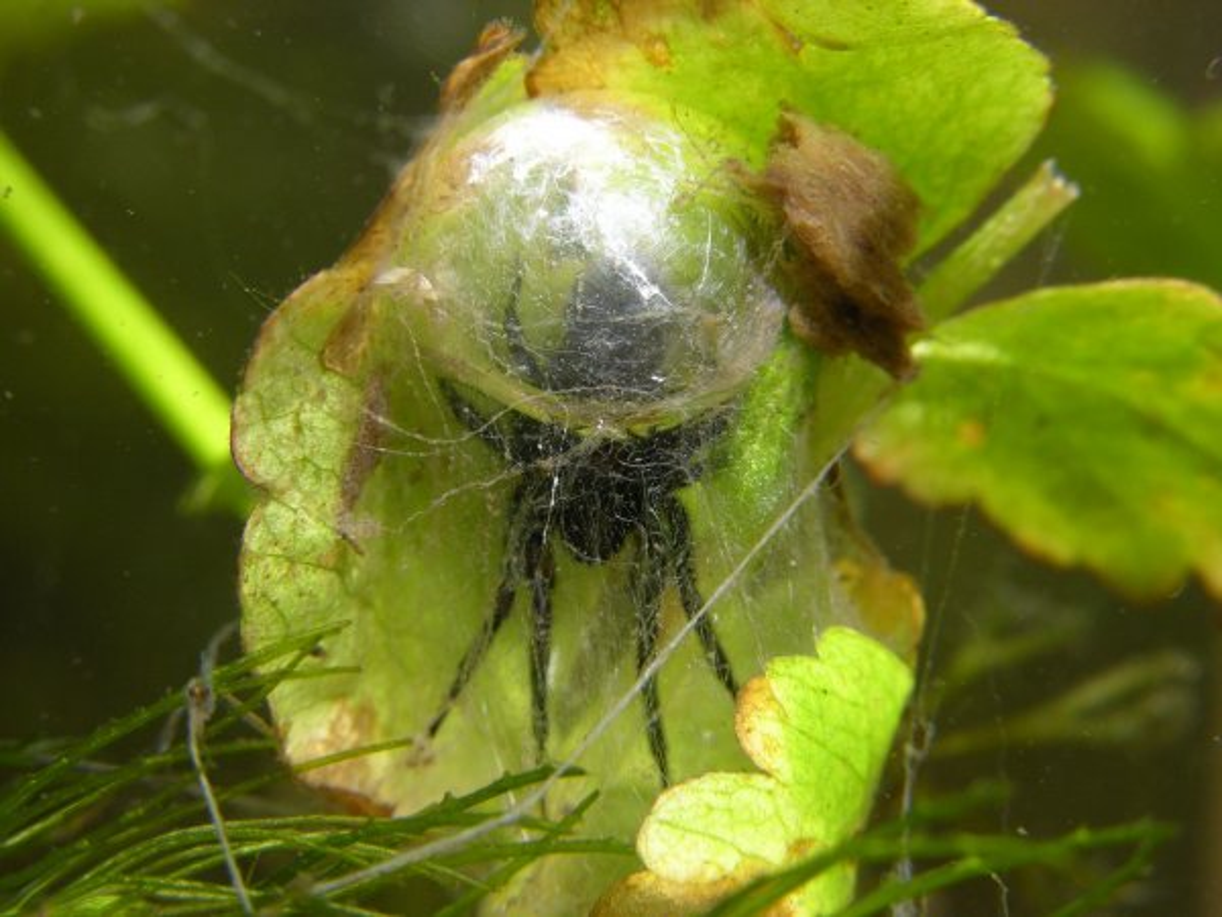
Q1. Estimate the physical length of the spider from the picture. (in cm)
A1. 2

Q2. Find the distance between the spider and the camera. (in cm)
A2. 7

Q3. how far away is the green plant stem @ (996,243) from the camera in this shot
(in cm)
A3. 7

